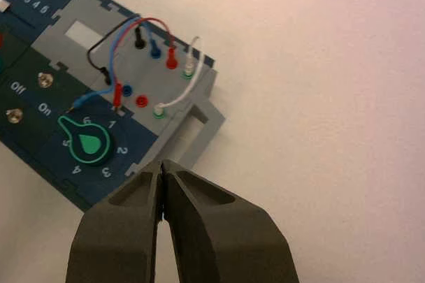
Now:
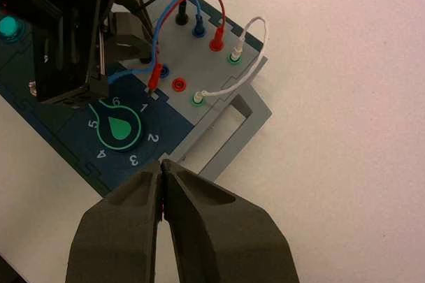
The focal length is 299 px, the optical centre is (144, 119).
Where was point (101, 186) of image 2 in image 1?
[79, 200]
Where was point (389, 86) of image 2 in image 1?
[331, 87]
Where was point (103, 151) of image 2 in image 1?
[77, 166]
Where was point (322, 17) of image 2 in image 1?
[267, 33]
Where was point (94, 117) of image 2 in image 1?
[66, 136]
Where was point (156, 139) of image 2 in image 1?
[125, 151]
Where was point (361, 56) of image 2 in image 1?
[305, 64]
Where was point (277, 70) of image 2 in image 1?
[233, 82]
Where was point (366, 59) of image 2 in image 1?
[309, 65]
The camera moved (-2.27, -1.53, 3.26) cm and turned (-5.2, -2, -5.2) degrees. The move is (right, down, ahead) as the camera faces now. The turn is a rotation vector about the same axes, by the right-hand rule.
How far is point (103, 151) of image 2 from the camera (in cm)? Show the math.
In image 1: (77, 166)
Lens distortion: small
Corrected for the turn = (77, 166) rotated by (5.2, 2, 5.2) degrees = (86, 133)
Disparity in y = 133 − 151 = -18 px
Pixels from centre = 133 − 119 = 14 px
Depth = (focal length × move down − pixels from centre × move ahead) / disparity = (299 × (-1.53) − 14 × 3.26) / (-18) = (-457.47 − 45.64) / (-18) = -503.11 / (-18) = 28.0 cm
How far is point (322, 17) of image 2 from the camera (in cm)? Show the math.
In image 1: (267, 33)
Lens distortion: small
Corrected for the turn = (267, 33) rotated by (5.2, 2, 5.2) degrees = (292, 14)
Disparity in x = 292 − 322 = -30 px
Pixels from centre = 292 − 144 = 148 px
Depth = (focal length × move right − pixels from centre × move ahead) / disparity = (299 × (-2.27) − 148 × 3.26) / (-30) = (-678.73 − 482.48) / (-30) = -1161.21 / (-30) = 38.7 cm
